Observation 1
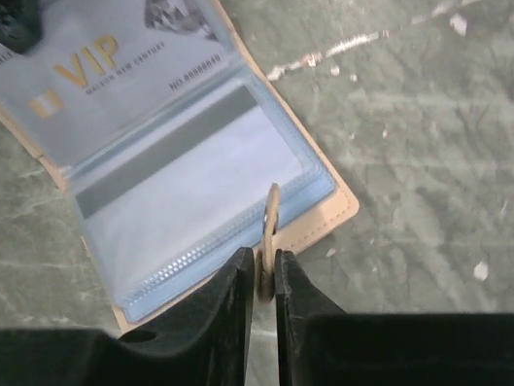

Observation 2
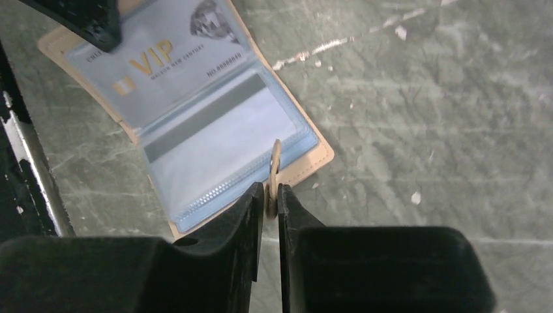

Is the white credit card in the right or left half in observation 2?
left
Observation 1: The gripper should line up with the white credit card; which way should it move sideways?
left
